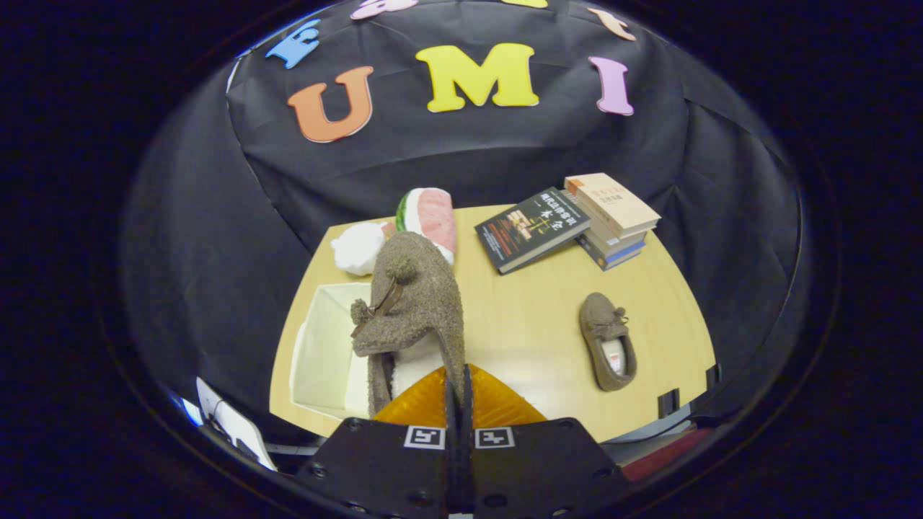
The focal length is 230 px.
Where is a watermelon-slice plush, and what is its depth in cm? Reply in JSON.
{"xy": [424, 218], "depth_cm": 54.1}
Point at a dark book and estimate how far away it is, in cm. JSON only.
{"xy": [543, 222], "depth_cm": 54.5}
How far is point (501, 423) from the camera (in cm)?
7.0
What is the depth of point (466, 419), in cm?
7.4
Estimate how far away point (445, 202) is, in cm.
63.8
